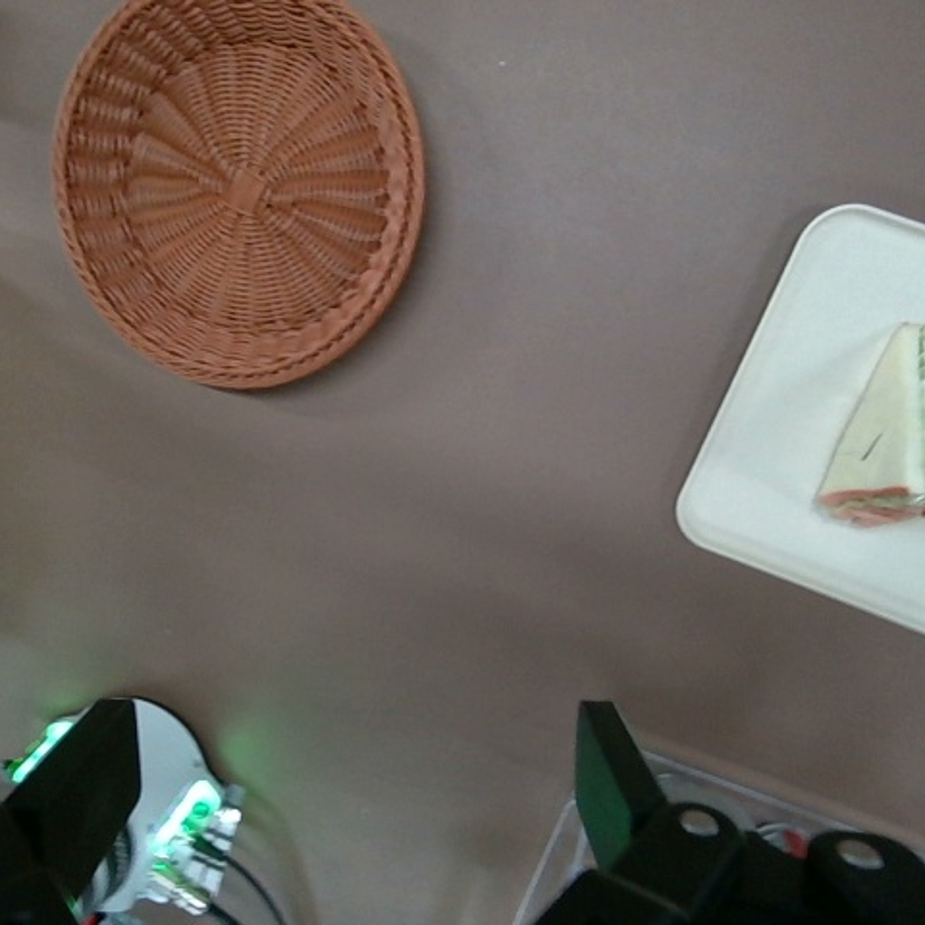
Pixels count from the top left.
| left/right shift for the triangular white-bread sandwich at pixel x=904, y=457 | right 31.6 centimeters |
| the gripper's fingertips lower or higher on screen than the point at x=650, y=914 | higher |
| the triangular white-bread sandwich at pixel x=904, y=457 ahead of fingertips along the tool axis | 30.3 centimeters |
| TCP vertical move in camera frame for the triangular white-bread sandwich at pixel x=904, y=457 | up |
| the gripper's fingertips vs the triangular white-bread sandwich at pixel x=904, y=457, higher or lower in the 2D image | lower |
